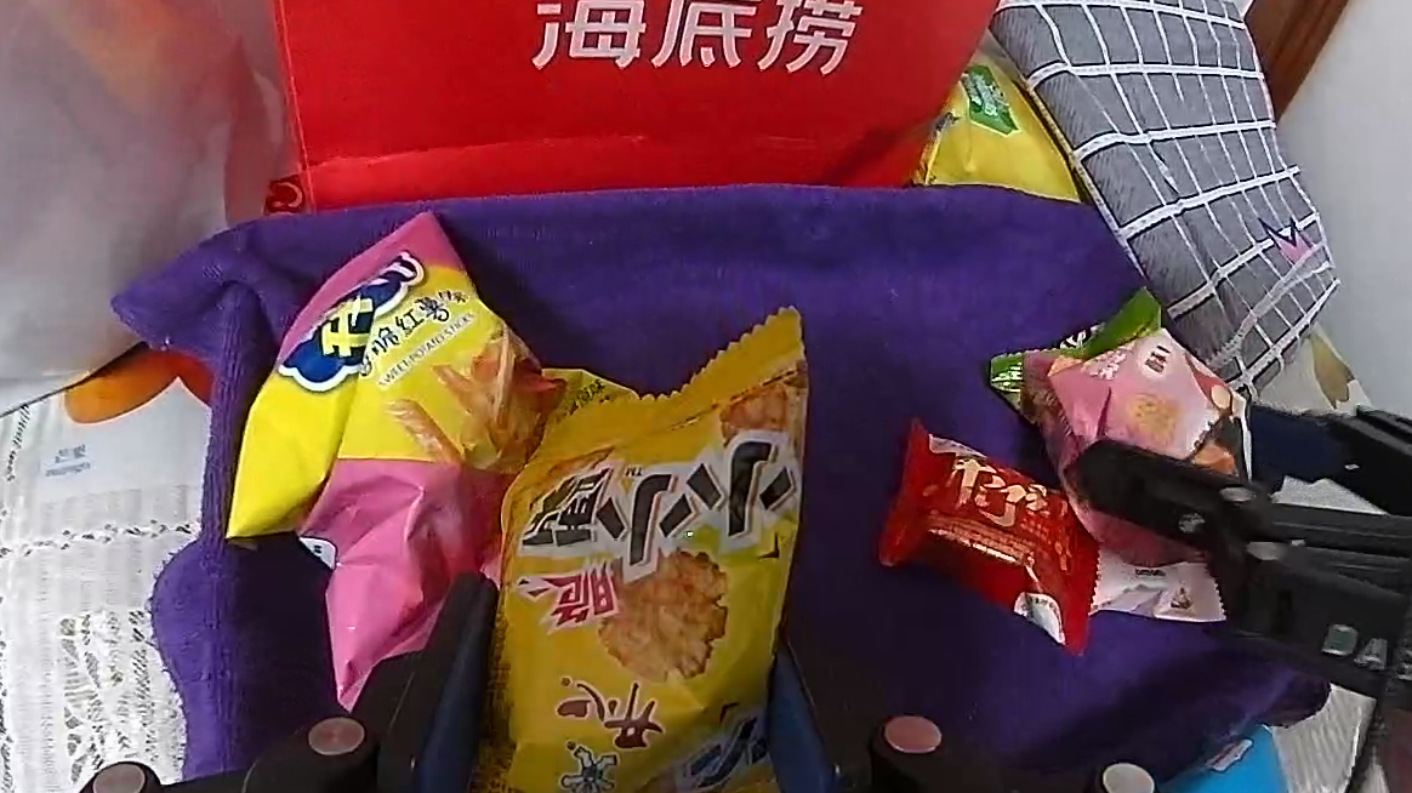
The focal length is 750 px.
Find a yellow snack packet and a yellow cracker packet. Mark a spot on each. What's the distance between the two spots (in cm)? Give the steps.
Yellow snack packet: at (992, 133), depth ≈ 27.0 cm
Yellow cracker packet: at (648, 517), depth ≈ 10.0 cm
Difference across the image ≈ 20.0 cm
Depth difference = 27.0 − 10.0 = 17.0 cm
Straight-line distance = √(difference across the image² + depth difference²) = √(20.0² + 17.0²) = 26.2 cm
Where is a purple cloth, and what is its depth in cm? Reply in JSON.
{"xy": [911, 287], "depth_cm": 26.0}
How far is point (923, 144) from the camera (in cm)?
26.0
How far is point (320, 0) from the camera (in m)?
0.149
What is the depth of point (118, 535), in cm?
16.9
